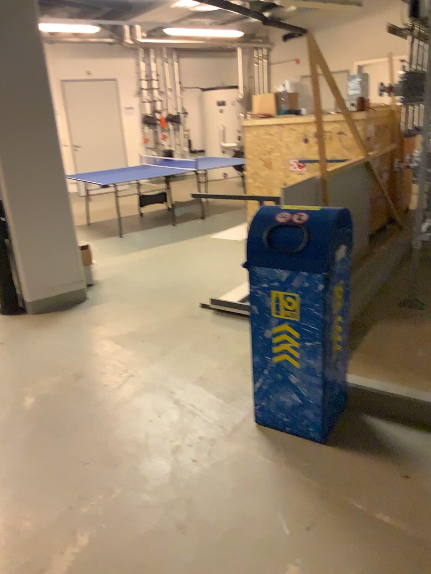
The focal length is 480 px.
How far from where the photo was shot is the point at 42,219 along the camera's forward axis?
12.7ft

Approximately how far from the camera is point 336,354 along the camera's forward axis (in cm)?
216

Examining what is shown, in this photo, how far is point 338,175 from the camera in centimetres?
430

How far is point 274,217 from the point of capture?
2.08 meters

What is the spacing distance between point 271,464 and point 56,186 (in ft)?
9.09

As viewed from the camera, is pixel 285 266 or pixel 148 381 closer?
pixel 285 266

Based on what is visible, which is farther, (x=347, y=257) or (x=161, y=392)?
(x=161, y=392)

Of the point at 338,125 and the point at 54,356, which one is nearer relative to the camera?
the point at 54,356

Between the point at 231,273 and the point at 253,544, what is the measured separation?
9.74 ft

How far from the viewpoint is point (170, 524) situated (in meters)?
1.86

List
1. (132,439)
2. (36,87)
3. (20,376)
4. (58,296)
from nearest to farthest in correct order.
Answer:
(132,439)
(20,376)
(36,87)
(58,296)

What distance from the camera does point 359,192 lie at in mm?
4328

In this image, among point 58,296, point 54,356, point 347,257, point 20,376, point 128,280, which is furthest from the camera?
point 128,280

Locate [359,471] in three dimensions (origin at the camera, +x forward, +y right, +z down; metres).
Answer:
(2.07, 0.63, 0.83)

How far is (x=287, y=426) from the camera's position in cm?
232

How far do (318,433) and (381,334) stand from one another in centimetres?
126

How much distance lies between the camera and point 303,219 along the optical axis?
200 centimetres

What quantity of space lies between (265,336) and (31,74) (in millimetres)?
2744

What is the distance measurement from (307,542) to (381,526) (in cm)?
29

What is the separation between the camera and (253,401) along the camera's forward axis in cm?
240

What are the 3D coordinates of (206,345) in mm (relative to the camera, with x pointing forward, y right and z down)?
(3291, -55, 445)

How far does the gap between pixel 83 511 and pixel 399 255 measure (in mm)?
3730

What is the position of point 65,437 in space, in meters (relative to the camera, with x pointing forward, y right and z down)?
(2.42, -0.76, 0.79)
